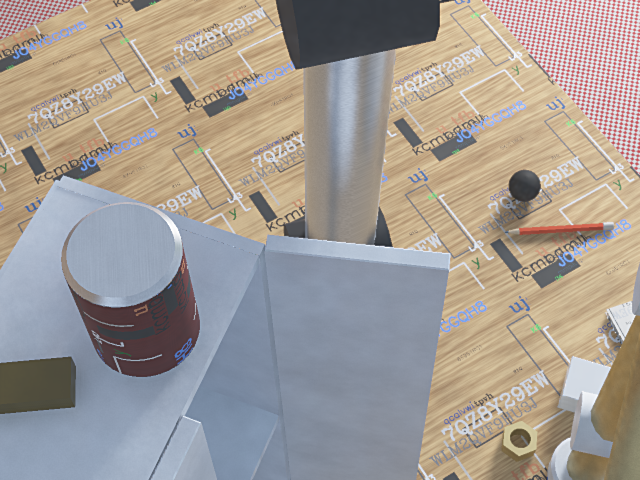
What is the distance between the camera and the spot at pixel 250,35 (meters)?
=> 1.7 metres.
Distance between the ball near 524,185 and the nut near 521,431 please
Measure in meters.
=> 0.3 metres.
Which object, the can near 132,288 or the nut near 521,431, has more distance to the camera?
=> The nut.
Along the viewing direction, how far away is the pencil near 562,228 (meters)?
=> 1.5 metres.
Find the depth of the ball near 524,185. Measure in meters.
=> 1.5 metres.
